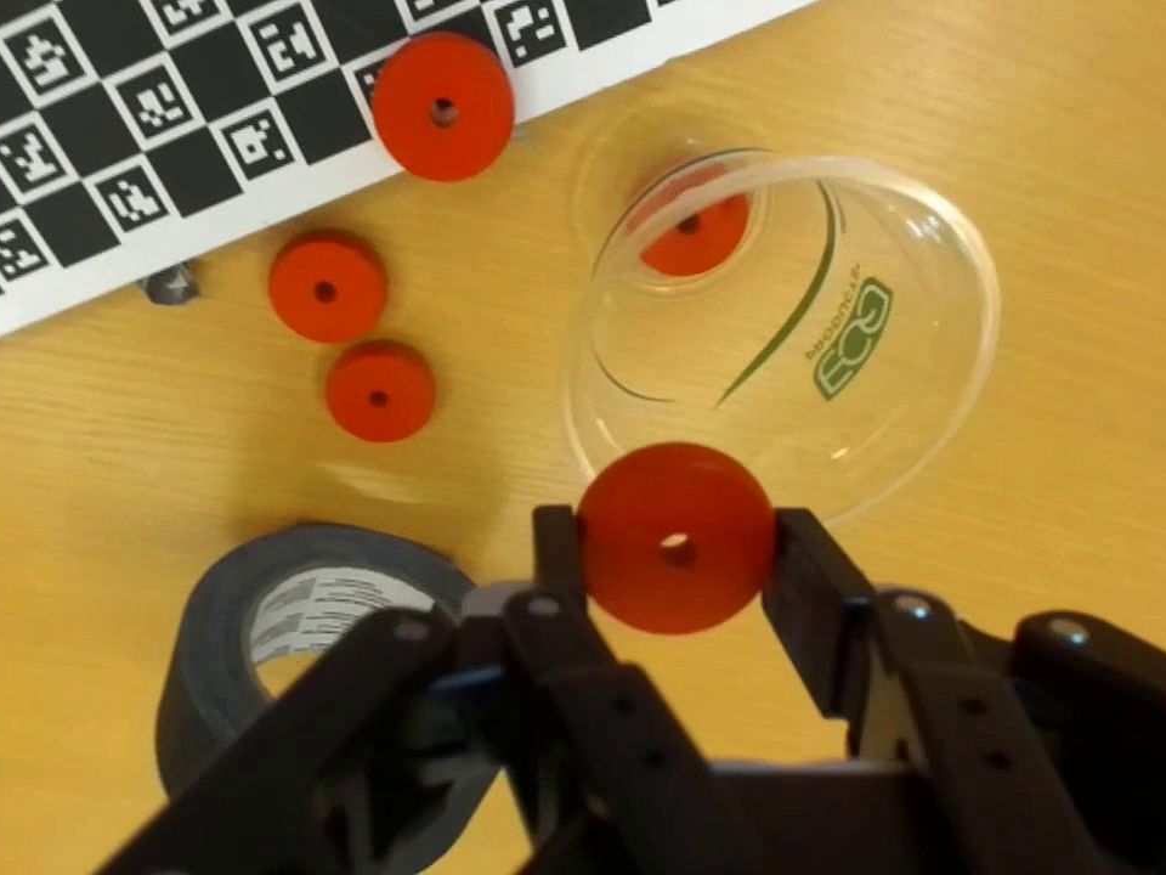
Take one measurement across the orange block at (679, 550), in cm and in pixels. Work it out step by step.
Physical size ~ 3.6 cm
Opposite edges: (669, 443), (687, 634)
Size in the image = sqrt((687 - 669)**2 + (634 - 443)**2) = 192 px
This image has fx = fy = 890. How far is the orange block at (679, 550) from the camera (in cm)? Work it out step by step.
Depth = focal length * physical size / size in the image = 890 * 3.6 / 192 = 16.7 cm
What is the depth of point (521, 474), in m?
0.340
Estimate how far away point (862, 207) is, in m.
0.286
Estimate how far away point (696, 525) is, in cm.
16.4
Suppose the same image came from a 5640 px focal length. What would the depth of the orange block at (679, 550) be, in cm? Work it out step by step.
Depth = focal length * physical size / size in the image = 5640 * 3.6 / 192 = 105.8 cm
